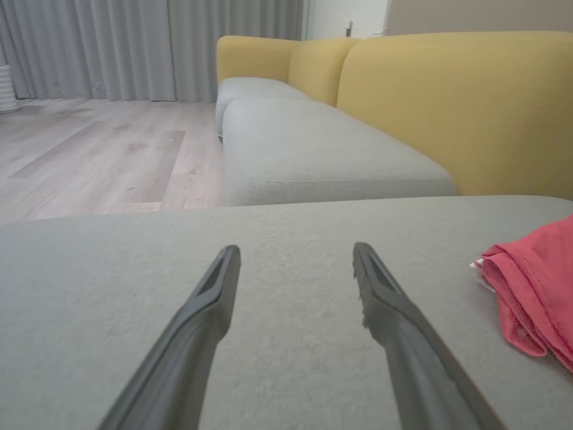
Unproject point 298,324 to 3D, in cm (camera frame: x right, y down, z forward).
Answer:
(0.9, 8.8, 22.9)

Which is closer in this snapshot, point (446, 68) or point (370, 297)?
point (370, 297)

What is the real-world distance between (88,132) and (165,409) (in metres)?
2.536

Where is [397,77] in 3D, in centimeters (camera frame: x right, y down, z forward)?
(40.5, -50.2, 106.8)

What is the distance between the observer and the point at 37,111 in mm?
2618

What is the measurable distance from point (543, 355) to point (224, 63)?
2927mm

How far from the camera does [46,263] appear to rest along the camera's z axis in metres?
0.293

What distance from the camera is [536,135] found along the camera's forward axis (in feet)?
2.039

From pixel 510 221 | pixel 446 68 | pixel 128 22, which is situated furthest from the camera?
pixel 128 22

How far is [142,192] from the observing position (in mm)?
1294

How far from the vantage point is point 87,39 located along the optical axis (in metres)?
3.034

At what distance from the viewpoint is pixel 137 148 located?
182.8cm

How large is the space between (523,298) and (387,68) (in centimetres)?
112.5

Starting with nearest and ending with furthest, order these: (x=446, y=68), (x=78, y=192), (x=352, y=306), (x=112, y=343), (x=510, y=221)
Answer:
(x=112, y=343) → (x=352, y=306) → (x=510, y=221) → (x=446, y=68) → (x=78, y=192)

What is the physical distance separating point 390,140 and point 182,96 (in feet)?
10.481

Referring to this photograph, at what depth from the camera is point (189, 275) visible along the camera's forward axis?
0.277m

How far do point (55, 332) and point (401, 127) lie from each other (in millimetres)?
1072

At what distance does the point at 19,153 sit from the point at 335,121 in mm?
1793

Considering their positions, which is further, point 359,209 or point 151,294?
point 359,209

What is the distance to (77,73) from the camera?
315.3 cm

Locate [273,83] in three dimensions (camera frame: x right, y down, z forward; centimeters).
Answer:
(-9.8, -97.3, 219.3)

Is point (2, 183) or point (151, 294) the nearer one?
point (151, 294)

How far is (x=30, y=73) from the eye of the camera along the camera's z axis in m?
3.060
